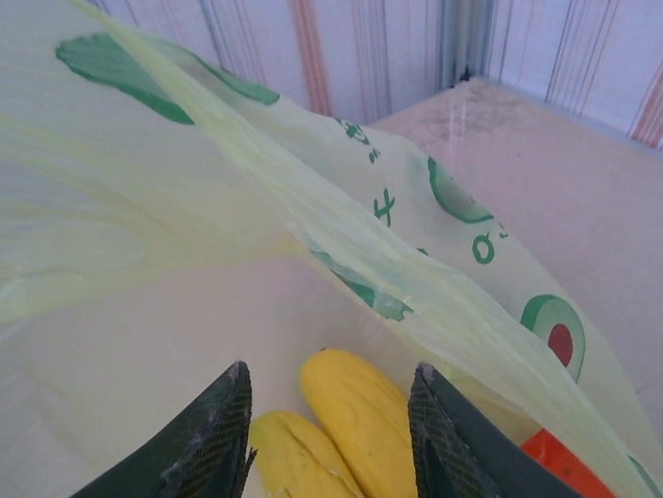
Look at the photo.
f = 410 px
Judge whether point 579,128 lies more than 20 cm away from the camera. yes
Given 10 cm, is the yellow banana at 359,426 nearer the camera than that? no
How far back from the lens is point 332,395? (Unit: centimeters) about 28 cm
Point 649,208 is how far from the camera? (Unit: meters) about 0.40 m
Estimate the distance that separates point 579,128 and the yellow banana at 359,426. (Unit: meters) about 0.46 m
